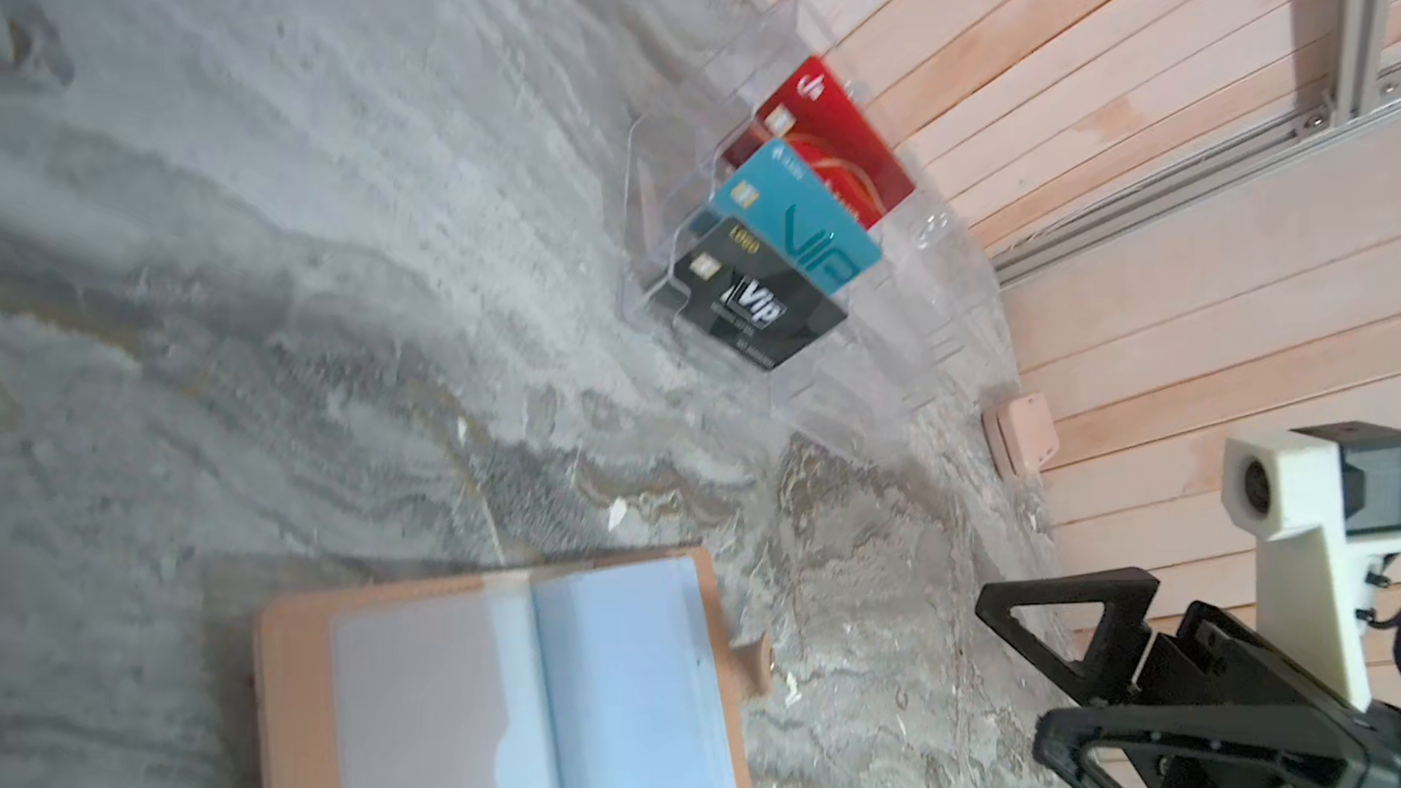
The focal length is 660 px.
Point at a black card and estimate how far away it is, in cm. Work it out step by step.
Location: (748, 297)
Edge pixels: (717, 339), (785, 260)
Apparent span = √((785 − 717)² + (339 − 260)²) = 104 px
True span ≈ 5.0 cm
Depth = focal length × true span / apparent span = 660 × 5.0 / 104 = 31.7 cm
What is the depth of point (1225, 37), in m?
0.607
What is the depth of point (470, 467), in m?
0.204
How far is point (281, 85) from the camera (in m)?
0.187
